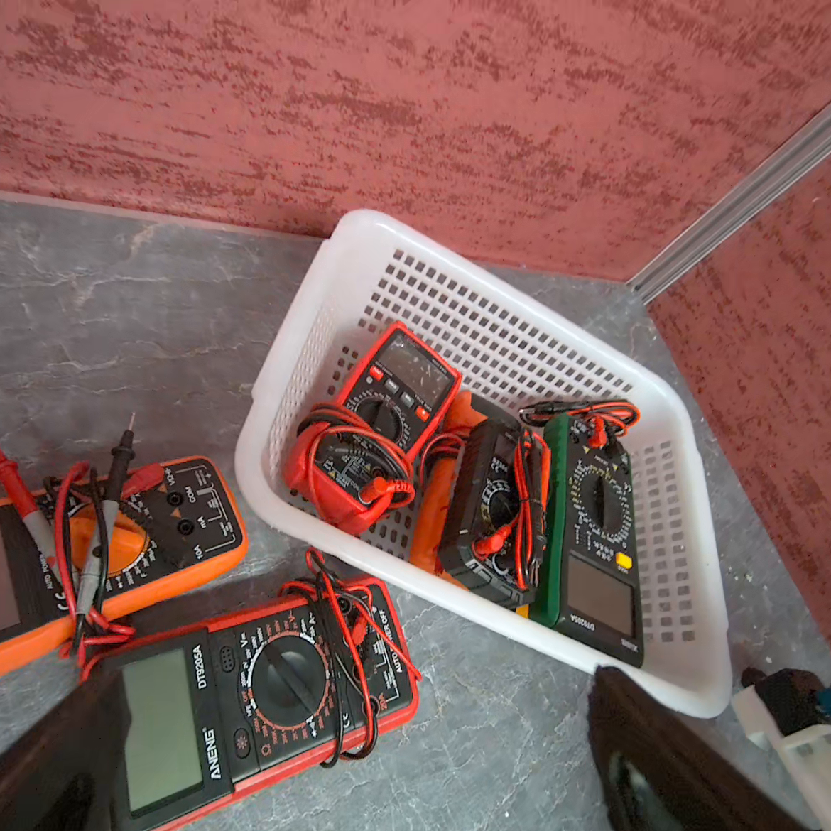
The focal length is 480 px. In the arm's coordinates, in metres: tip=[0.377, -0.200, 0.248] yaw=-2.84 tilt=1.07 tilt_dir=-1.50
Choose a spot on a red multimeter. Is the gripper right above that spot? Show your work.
Red multimeter: pixel (261, 708)
Where the gripper would land: (208, 721)
Gap right in the image ≈ 0.028 m
Gap up in the image ≈ 0.006 m
Image right, in the arm's axes = (cos(yaw), sin(yaw)) = (cos(-2.84), sin(-2.84)) = (-0.955, -0.297)
Image up, in the arm's axes = (-sin(yaw), cos(yaw)) = (0.297, -0.955)
Move = gap right · image right + gap up · image up = 0.028 · (-0.955, -0.297) + 0.006 · (0.297, -0.955) = (-0.025, -0.014) m
Target = tip + move = (0.377, -0.200) + (-0.025, -0.014) = (0.352, -0.214) m
Distance to move = √((-0.025)² + (-0.014)²) = 0.029 m
Lined up (within 0.02 m)? 0.029 ≥ 0.02, so no
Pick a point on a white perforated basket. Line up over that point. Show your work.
White perforated basket: pixel (341, 243)
Where the gripper would land: (208, 721)
Gap right in the image ≈ 0.040 m
Gap up in the image ≈ 0.284 m
Image right, in the arm's axes = (cos(yaw), sin(yaw)) = (cos(-2.84), sin(-2.84)) = (-0.955, -0.297)
Image up, in the arm's axes = (-sin(yaw), cos(yaw)) = (0.297, -0.955)
Move = gap right · image right + gap up · image up = 0.040 · (-0.955, -0.297) + 0.284 · (0.297, -0.955) = (0.046, -0.283) m
Target = tip + move = (0.377, -0.200) + (0.046, -0.283) = (0.423, -0.483) m
Distance to move = √(0.046² + (-0.283)²) = 0.287 m
Lined up before moving (within 0.02 m)? 0.287 ≥ 0.02, so no
